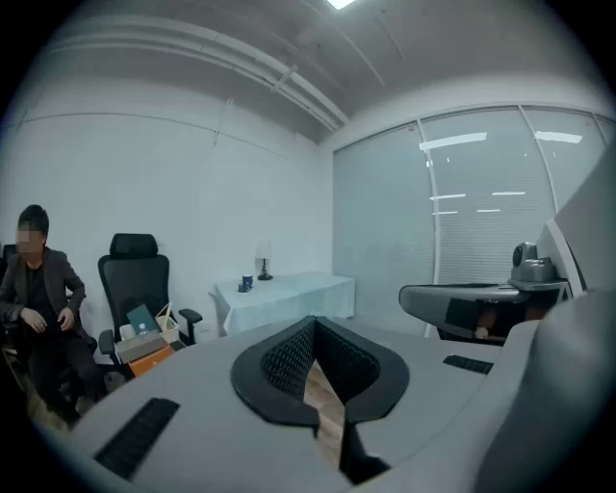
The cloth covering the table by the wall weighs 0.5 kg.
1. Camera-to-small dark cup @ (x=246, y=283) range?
about 3.1 feet
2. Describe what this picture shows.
A wide-angle view of an office-like room shows a man in a dark suit seated on the left, a black office chair holding boxes and other items, a table with a pale cloth, a lamp and a mug by the wall, glass panels on the right, and grey and black equipment in the foreground.
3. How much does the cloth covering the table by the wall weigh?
The cloth weighs 0.5 kg.
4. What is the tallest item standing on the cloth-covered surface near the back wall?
A small table lamp
